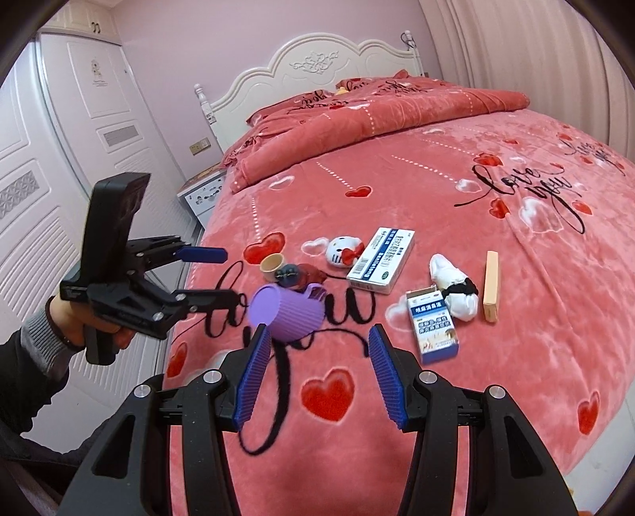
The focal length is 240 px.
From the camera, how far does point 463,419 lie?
0.061m

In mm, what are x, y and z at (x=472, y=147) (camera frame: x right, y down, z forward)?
(443, -350, 533)

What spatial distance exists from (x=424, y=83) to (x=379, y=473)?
1.774 meters

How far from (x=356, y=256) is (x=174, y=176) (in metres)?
1.834

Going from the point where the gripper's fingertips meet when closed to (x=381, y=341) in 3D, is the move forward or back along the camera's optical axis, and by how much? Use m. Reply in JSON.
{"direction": "back", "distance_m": 0.027}

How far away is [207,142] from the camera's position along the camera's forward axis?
5.317 ft

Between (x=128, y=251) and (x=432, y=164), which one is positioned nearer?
(x=128, y=251)

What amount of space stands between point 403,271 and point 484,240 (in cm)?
13.7

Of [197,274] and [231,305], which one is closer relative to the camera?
[231,305]

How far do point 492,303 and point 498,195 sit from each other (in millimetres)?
285

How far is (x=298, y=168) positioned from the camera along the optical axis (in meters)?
0.743

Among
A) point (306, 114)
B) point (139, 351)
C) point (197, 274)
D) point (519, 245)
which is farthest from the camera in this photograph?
point (306, 114)

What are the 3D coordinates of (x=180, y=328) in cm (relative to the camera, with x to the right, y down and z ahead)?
(-22.9, 9.8, 35.8)

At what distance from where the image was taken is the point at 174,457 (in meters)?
0.187

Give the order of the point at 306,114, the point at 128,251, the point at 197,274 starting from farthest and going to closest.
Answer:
the point at 306,114 → the point at 197,274 → the point at 128,251

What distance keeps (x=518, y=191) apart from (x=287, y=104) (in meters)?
1.678

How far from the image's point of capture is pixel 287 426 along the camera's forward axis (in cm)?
20.2

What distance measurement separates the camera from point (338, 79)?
149.7cm

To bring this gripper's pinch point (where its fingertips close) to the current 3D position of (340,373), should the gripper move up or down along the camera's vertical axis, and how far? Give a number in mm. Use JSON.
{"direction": "down", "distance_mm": 69}

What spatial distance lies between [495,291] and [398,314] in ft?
0.369

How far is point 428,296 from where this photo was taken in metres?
0.233

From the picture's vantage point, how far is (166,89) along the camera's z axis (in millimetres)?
1229

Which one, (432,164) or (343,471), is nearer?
(343,471)

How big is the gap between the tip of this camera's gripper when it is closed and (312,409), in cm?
12.8

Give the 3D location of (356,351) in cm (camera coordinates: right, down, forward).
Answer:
(4.1, 8.6, 24.6)

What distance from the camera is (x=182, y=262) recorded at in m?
1.364

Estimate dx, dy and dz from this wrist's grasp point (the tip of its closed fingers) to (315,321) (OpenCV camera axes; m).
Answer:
(-0.003, 0.025, 0.156)
